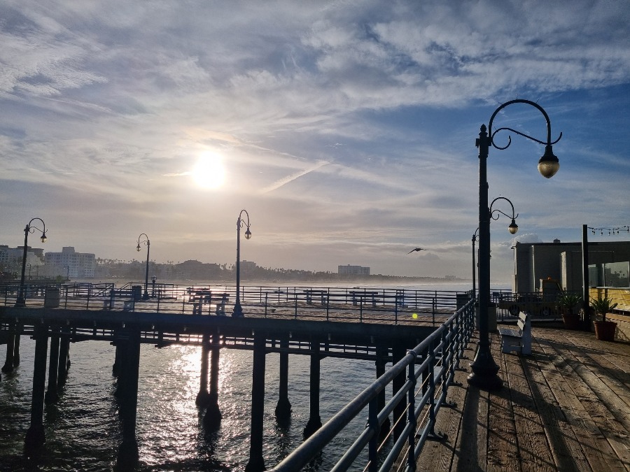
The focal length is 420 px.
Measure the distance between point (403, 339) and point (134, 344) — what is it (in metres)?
12.3

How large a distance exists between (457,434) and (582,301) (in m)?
18.3

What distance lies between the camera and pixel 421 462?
4348 millimetres

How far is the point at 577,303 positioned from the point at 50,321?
27780 millimetres

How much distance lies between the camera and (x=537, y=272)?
36094 mm

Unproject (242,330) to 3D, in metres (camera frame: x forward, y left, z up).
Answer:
(20.00, 3.47, -4.52)

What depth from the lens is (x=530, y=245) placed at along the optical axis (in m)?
38.4

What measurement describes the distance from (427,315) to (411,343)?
28.8ft

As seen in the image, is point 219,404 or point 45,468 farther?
point 219,404

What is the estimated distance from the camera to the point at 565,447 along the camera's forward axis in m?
4.87

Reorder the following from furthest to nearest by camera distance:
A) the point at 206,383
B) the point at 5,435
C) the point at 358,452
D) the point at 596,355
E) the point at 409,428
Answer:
the point at 206,383
the point at 5,435
the point at 596,355
the point at 409,428
the point at 358,452

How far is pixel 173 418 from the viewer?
2206cm

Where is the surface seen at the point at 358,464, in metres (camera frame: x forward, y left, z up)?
(18.31, -1.92, -10.03)

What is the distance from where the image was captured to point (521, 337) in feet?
35.1

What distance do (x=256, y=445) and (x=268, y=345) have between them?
21626 mm

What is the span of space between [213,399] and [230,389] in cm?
643

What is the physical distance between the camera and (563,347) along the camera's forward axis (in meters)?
12.3

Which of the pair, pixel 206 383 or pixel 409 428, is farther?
pixel 206 383

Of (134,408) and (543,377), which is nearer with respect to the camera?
(543,377)

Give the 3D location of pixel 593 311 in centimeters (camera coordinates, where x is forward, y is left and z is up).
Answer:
(1714, -1144, -310)

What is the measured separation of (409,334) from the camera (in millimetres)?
16609

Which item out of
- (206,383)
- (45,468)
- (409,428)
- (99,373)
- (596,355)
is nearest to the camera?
(409,428)

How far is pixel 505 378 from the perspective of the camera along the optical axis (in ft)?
26.9
